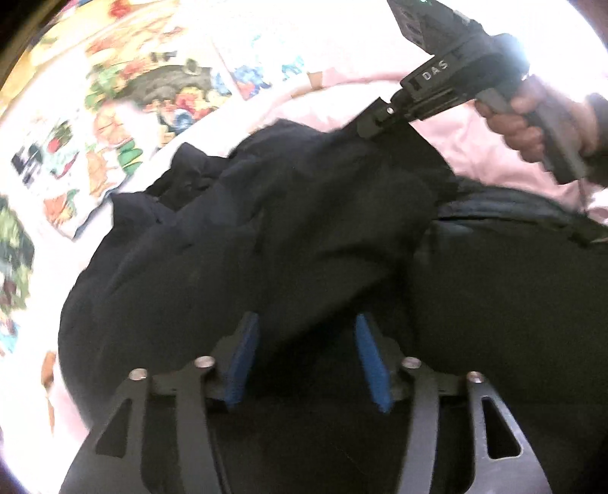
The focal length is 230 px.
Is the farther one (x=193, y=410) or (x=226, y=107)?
(x=226, y=107)

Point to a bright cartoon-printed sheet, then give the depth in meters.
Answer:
[125, 125], 0.310 meters

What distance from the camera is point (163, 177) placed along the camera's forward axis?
0.30 meters

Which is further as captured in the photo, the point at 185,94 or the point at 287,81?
the point at 287,81

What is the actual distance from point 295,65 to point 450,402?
2.452ft

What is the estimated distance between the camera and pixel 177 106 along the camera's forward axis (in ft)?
1.21

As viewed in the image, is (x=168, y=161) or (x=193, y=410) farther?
(x=168, y=161)

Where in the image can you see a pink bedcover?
[483,151]

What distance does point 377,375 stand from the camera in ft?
0.24

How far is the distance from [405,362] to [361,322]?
0.03 m

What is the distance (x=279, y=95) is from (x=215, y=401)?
0.66 meters

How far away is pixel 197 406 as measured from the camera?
0.163ft

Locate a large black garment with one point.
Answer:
(289, 212)

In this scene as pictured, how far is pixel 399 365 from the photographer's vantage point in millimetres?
69

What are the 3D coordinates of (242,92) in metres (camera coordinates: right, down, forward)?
(-0.151, -0.399, 0.452)

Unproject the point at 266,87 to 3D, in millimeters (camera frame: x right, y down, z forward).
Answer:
(-98, -436, 485)

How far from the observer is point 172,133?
0.39 metres

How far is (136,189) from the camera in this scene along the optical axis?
0.38 m

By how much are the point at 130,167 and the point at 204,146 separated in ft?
0.58

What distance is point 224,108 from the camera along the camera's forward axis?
1.459 ft
